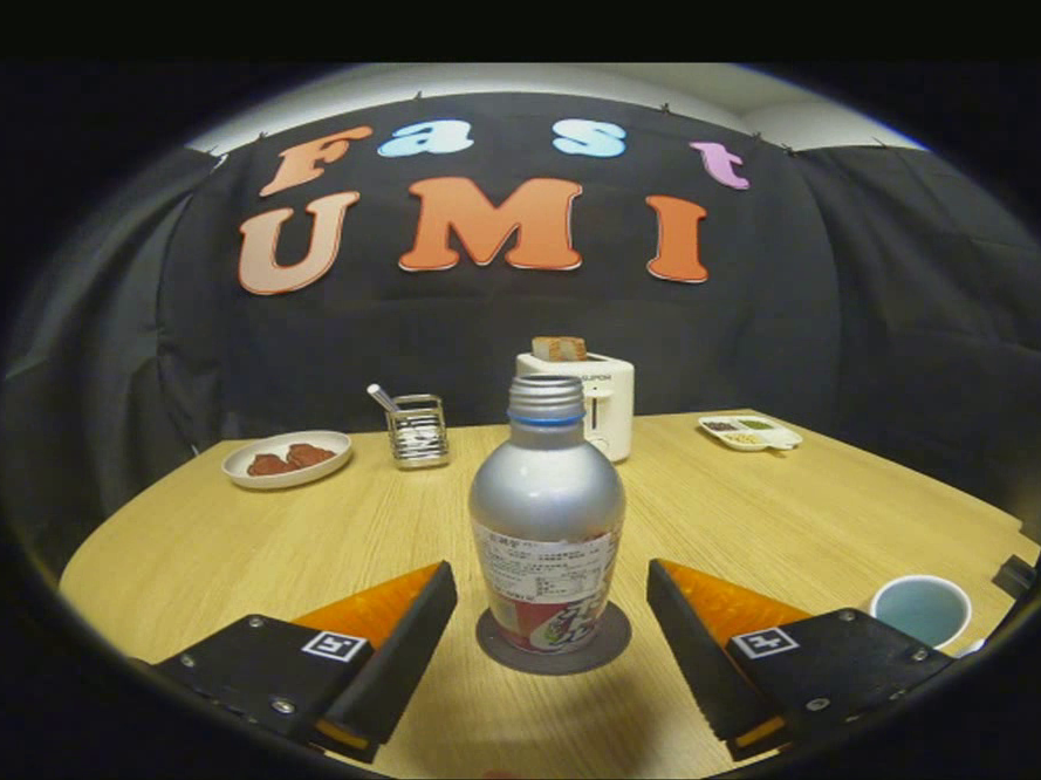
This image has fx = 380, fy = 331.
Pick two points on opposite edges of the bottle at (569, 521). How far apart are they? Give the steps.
Real size ≈ 6.1 cm
Edges: (470, 525), (624, 519)
Apparent size = √((624 - 470)² + (525 - 519)²) = 154 px
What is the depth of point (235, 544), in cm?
25.4
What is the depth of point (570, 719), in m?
0.13
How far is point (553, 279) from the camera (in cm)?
58.6
